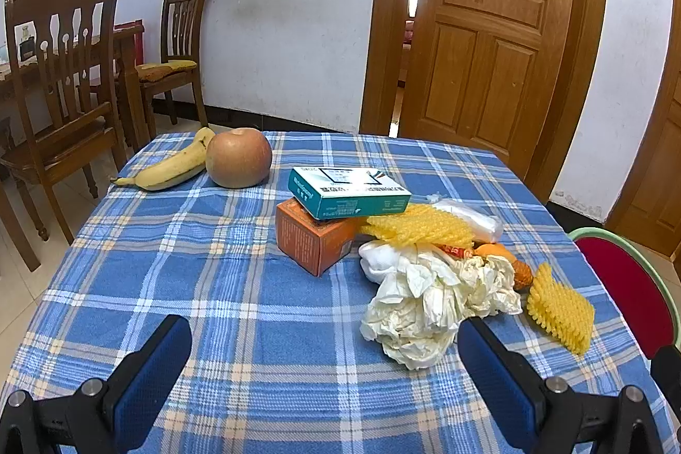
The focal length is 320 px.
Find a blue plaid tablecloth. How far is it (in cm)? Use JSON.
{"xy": [247, 381], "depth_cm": 17.7}
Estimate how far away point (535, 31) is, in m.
1.041
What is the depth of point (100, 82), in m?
0.836
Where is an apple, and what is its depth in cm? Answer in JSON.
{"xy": [237, 157], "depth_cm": 30.6}
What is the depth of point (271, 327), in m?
0.210
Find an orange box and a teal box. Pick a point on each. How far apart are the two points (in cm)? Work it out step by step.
Orange box: at (312, 243), depth ≈ 23.3 cm
Teal box: at (349, 191), depth ≈ 23.1 cm
Gap in the image plane ≈ 4.6 cm
Depth gap = 23.3 - 23.1 = 0.2 cm
Total distance = √(gap in the image plane² + depth gap²) = √(4.6² + 0.2²) = 4.6 cm
